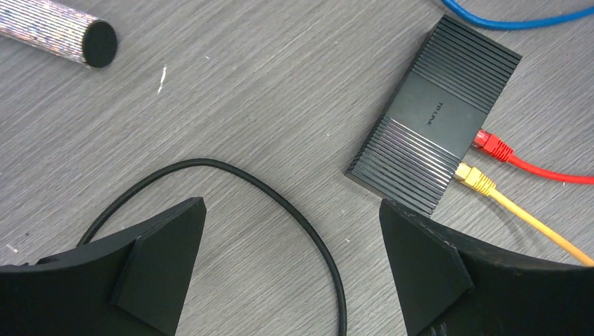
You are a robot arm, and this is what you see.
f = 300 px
Tell me how far into the scene the yellow plug at pixel (475, 178) sits, measured from the camera.
(A) 108 mm
(B) 223 mm
B
Camera distance of the switch at pixel (434, 115)?
(A) 108 mm
(B) 153 mm
(C) 218 mm
(D) 76 mm
C
i need the depth for the red plug at pixel (492, 145)
(A) 390 mm
(B) 130 mm
(C) 225 mm
(D) 75 mm
C
distance from camera to the spot at pixel (125, 54)?
(A) 514 mm
(B) 255 mm
B
Give me the direct distance from the yellow plug at pixel (475, 178) to the spot at pixel (449, 177).
(A) 25 mm
(B) 38 mm
A
Quick one: the spot at pixel (220, 119) nearer the lens than the spot at pixel (430, 149)?
(A) No
(B) Yes
A
distance the spot at pixel (342, 205) and the spot at pixel (22, 202)
(A) 498 mm
(B) 142 mm
(C) 266 mm
(D) 76 mm
C
Could you check which is nearer to the camera, the spot at pixel (449, 177) or the spot at pixel (22, 202)?
(A) the spot at pixel (449, 177)
(B) the spot at pixel (22, 202)
A
